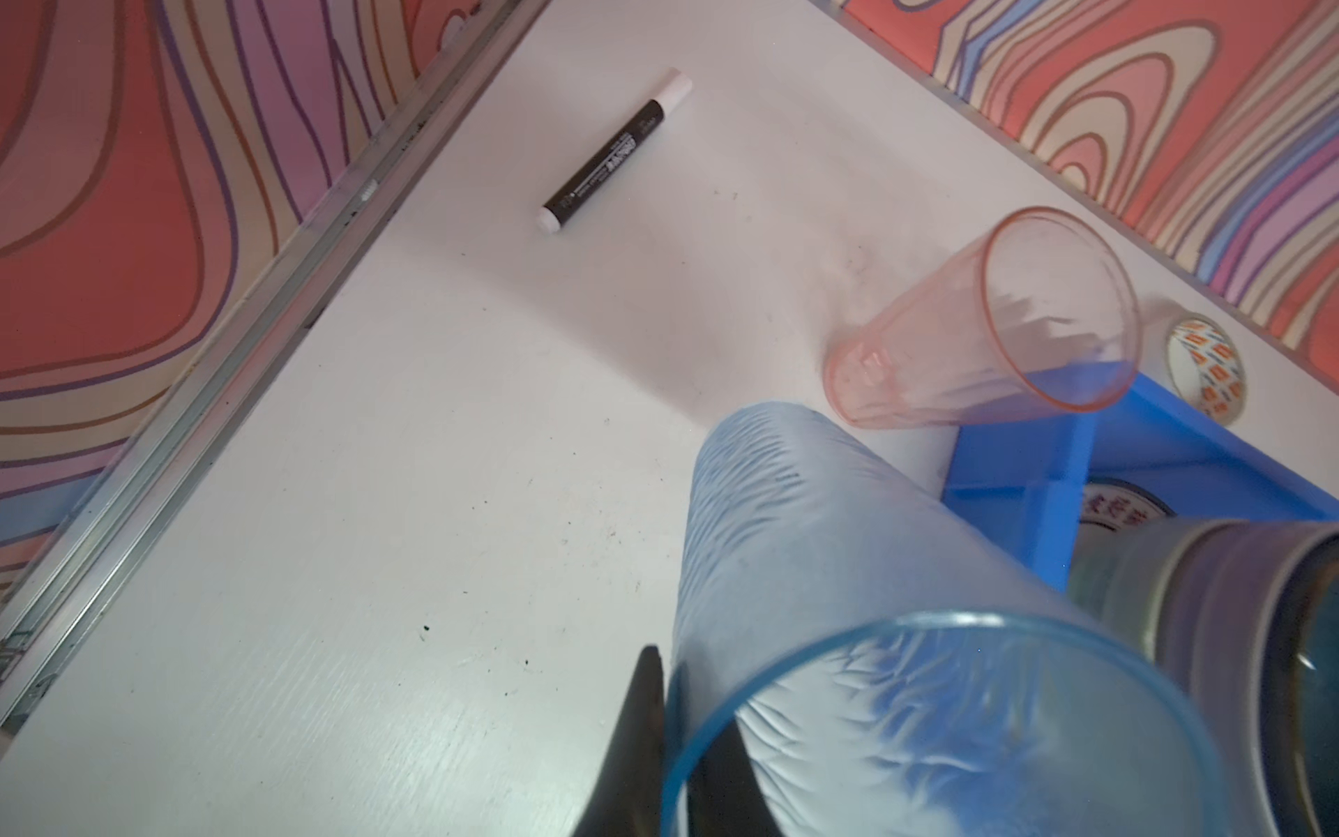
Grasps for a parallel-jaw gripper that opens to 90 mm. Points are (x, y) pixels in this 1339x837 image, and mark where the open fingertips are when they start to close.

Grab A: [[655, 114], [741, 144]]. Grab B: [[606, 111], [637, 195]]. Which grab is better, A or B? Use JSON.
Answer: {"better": "B", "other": "finger_hits_object"}

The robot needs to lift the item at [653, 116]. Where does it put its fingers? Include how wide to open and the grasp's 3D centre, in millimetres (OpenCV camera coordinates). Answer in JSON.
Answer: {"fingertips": [[598, 135], [640, 174]], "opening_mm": 36, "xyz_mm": [-36, -158, 311]}

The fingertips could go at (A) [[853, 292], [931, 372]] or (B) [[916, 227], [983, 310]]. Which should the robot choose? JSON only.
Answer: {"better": "B", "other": "finger_hits_object"}

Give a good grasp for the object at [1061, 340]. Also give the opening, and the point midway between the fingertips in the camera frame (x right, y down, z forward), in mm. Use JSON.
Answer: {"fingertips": [[933, 255], [1048, 423]], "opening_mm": 90, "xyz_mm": [147, -31, 217]}

